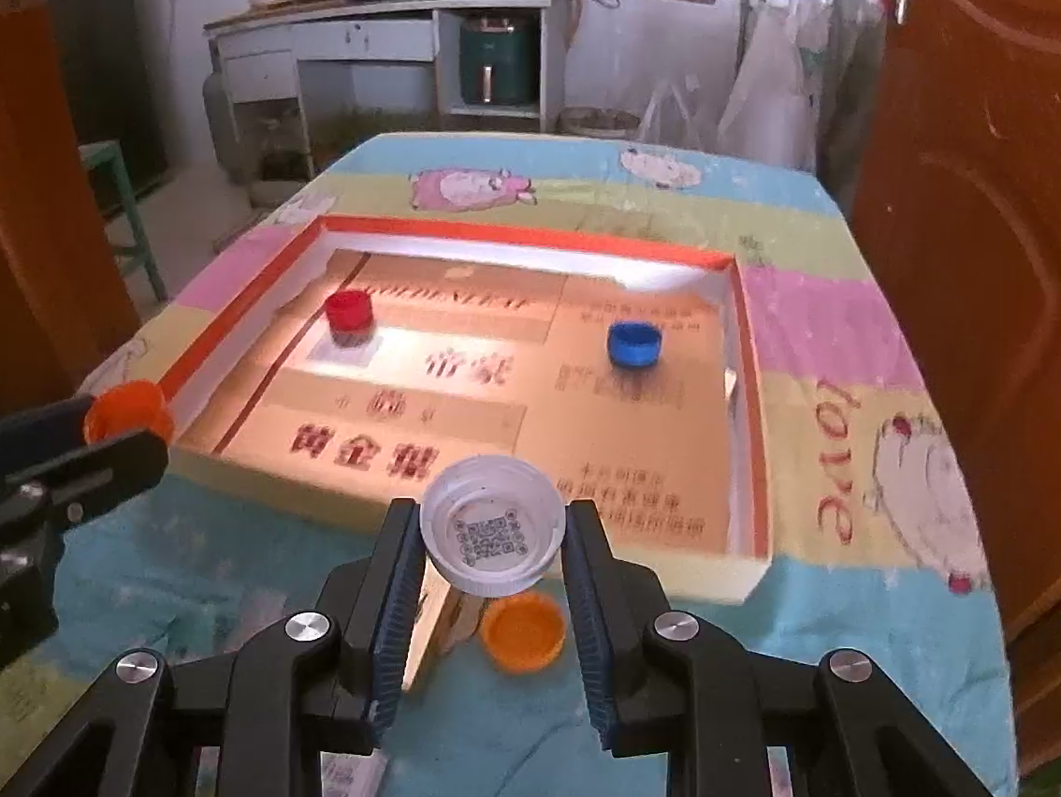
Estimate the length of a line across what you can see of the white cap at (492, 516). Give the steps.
Actual size ≈ 3.1 cm
Edge pixels: (492, 454), (492, 597)
Size in the image = 597 − 454 = 143 px
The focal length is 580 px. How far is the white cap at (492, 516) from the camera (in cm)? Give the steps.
Distance = focal length × actual size ÷ size in the image = 580 × 3.1 ÷ 143 = 12.6 cm
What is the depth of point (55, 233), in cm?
28.0
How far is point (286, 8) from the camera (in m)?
1.53
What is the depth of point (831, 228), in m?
0.47
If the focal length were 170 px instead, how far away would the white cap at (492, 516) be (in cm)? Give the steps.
Distance = focal length × actual size ÷ size in the image = 170 × 3.1 ÷ 143 = 3.7 cm
